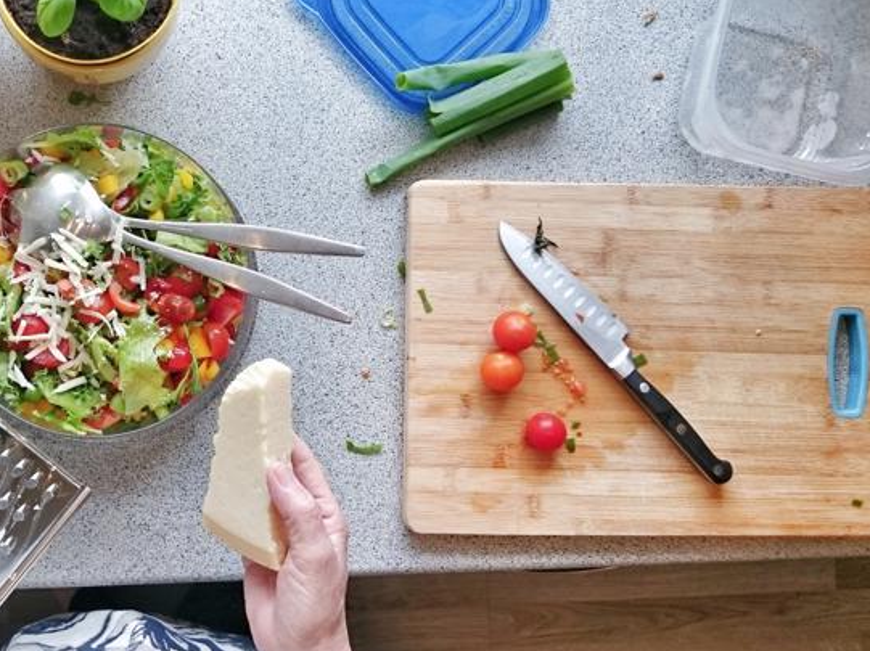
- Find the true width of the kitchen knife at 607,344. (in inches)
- roughly 1 in
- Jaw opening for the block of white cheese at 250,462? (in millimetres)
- roughly 52 mm
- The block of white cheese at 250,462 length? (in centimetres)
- roughly 13 cm
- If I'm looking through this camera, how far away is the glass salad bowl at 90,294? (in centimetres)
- roughly 112 cm
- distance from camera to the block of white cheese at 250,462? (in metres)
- roughly 1.10 m
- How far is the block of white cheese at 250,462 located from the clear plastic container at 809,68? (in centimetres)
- roughly 52 cm
